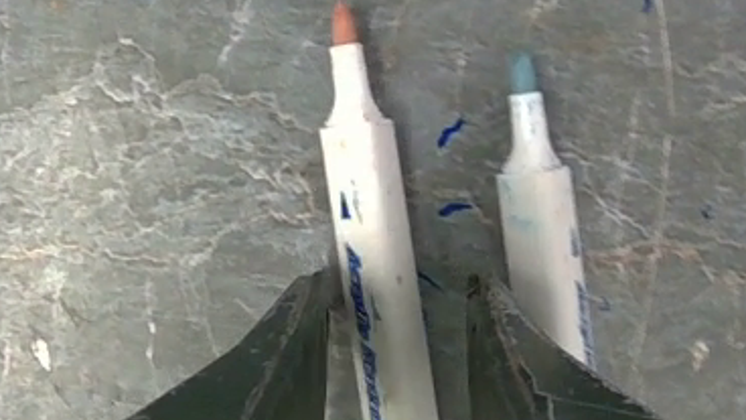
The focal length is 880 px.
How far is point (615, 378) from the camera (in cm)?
15.9
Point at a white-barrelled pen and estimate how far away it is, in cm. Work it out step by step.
Pixel: (359, 155)
Edges: (352, 332), (423, 321)
Size in pixels = sqrt((423 - 352)**2 + (332 - 321)**2) = 72 px
True size ~ 1.2 cm
Distance = focal length * true size / size in pixels = 880 * 1.2 / 72 = 14.7 cm
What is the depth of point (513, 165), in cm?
15.0
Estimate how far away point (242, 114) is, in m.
0.15
